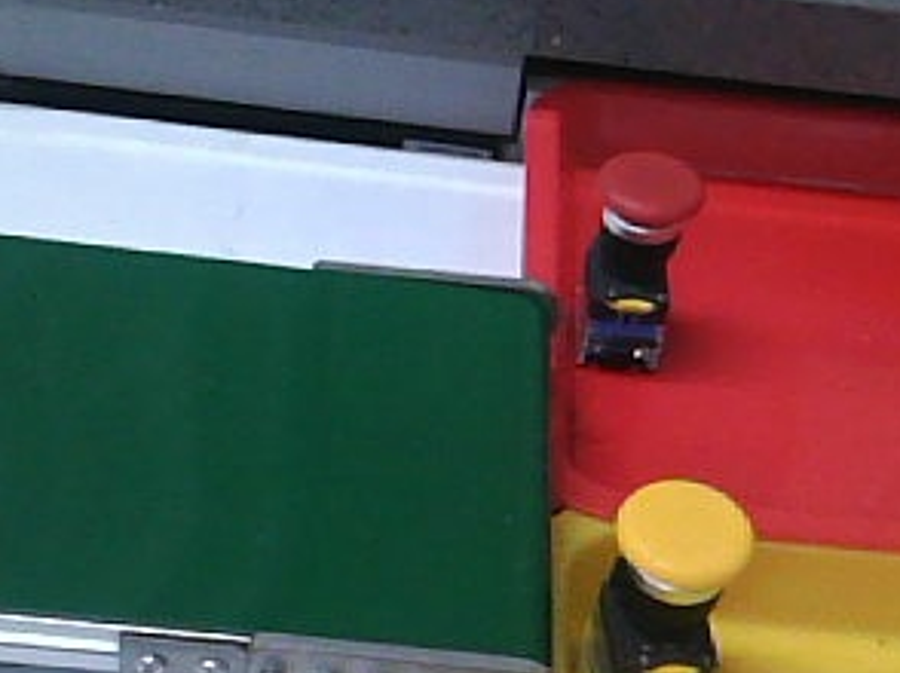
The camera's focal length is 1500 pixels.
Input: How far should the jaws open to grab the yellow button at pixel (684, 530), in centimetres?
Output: 3.6 centimetres
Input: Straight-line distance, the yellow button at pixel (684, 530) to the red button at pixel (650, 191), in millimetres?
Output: 157 millimetres
